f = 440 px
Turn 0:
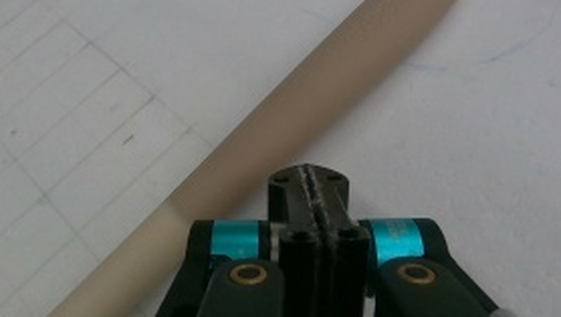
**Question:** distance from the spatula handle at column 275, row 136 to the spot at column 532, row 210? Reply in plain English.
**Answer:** It's about 71 mm.

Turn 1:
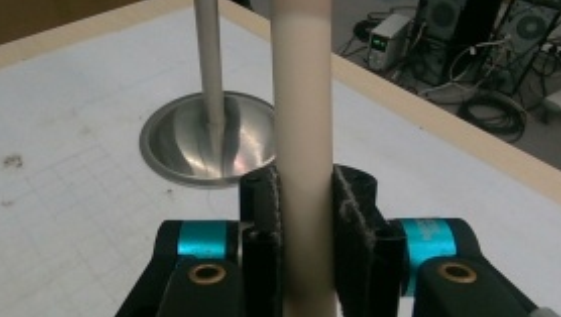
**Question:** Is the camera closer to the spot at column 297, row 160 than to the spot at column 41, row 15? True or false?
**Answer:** True

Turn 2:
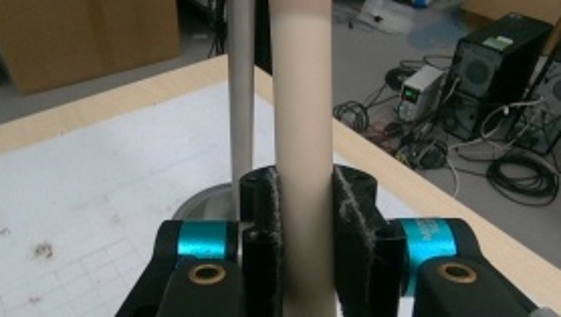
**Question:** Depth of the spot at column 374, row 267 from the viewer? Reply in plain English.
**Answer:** Roughly 76 mm.

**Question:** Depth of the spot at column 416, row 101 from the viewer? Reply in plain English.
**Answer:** I'd estimate 1700 mm.

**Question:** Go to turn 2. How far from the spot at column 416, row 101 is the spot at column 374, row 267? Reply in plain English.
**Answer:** Looks like 1713 mm.

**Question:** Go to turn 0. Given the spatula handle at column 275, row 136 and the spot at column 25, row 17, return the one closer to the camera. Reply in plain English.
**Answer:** I'd say the spatula handle at column 275, row 136.

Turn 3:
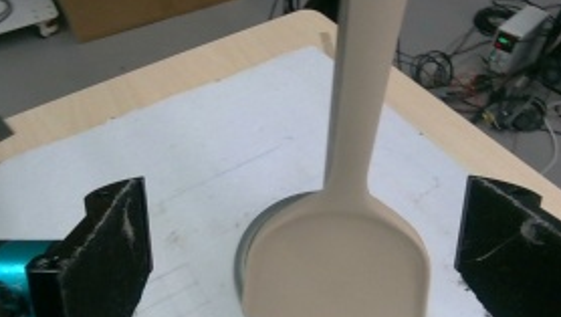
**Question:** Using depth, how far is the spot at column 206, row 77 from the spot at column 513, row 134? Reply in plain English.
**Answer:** Somewhere around 1155 mm.

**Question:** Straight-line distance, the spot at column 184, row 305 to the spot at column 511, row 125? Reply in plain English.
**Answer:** Close to 1336 mm.

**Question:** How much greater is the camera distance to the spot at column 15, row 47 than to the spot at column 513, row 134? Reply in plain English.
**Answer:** The gap is 416 mm.

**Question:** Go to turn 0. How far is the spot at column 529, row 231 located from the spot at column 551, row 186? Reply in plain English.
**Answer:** Looks like 15 mm.

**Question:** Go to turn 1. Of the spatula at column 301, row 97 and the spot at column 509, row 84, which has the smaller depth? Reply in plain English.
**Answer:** I'd say the spatula at column 301, row 97.

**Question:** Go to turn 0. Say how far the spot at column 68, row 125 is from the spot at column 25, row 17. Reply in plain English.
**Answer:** Best guess: 61 mm.

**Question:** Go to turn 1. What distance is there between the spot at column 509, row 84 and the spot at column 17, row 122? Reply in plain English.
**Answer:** That's roughly 1666 mm.

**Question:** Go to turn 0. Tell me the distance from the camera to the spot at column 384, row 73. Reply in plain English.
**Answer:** Maybe 142 mm.

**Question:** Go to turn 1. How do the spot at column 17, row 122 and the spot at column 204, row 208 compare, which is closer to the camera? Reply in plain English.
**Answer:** The spot at column 204, row 208, I think.

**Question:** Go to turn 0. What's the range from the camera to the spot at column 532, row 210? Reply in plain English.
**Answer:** It's roughly 118 mm from the lens.

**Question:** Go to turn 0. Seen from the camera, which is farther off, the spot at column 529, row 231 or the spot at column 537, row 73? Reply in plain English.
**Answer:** The farther one is the spot at column 537, row 73.

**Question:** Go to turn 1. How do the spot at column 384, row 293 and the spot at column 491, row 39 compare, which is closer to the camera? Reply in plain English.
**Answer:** The spot at column 384, row 293 is closer.

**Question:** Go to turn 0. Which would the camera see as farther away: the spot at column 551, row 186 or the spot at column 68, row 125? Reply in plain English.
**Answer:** The spot at column 68, row 125 is the more distant one.

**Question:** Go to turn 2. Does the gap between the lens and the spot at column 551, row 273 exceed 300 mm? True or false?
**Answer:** True

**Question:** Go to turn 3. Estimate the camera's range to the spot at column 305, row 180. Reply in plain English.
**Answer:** Depth: 413 mm.

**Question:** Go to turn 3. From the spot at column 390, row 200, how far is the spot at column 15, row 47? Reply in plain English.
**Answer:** I get 1915 mm.

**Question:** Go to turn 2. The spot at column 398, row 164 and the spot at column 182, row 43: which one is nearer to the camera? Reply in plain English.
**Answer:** The closer one is the spot at column 398, row 164.

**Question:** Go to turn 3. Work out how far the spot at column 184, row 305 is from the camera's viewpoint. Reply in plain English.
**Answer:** Roughly 327 mm from the viewpoint.

